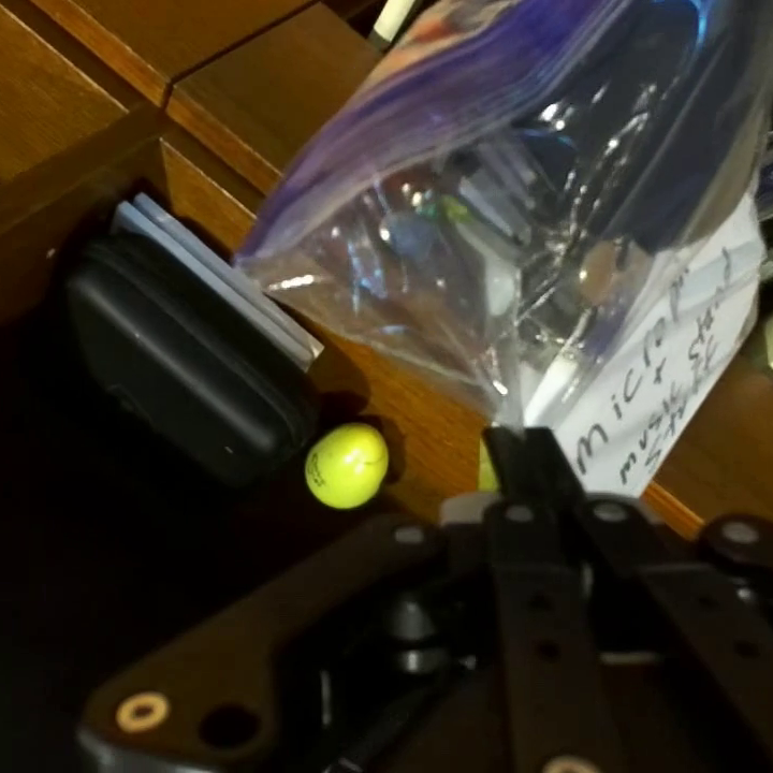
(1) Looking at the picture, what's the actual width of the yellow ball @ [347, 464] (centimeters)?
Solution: about 4.5cm
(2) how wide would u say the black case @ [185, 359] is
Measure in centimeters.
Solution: about 6.2cm
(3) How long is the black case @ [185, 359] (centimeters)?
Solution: about 11.5cm
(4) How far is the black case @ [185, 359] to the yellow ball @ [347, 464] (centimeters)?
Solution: about 9.2cm
